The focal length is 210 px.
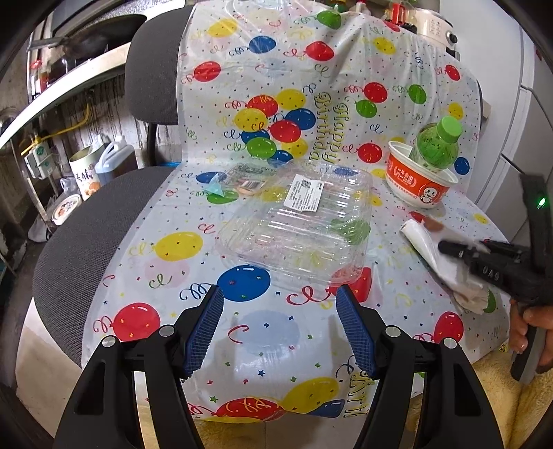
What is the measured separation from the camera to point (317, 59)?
0.249 metres

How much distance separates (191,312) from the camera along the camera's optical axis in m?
0.088

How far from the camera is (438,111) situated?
0.297 metres

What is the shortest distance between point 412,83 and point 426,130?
0.187 m

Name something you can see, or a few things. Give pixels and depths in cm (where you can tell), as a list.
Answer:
- cup (418, 182): 26.8 cm
- jug (114, 163): 61.3 cm
- tin (84, 172)
- small wrapper (242, 179): 31.2 cm
- clear plastic clamshell box (300, 220)
- bottle (437, 145): 19.2 cm

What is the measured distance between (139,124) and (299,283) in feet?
3.426

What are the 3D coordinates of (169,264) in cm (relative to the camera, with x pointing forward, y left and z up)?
(18.8, 10.6, -2.9)

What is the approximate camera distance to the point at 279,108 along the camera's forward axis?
0.309 meters

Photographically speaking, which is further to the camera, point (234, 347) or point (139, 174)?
point (139, 174)

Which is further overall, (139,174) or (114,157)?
(114,157)

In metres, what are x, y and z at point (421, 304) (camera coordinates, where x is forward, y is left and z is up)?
(0.165, -0.139, -0.067)

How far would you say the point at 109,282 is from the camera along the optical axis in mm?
161

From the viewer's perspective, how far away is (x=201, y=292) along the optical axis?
0.554ft

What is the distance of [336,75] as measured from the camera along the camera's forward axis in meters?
0.273

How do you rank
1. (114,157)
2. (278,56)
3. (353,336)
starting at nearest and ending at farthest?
(353,336) < (278,56) < (114,157)

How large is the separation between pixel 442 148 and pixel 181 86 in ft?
1.361

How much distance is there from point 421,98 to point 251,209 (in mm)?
404

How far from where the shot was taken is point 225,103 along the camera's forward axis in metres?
0.304
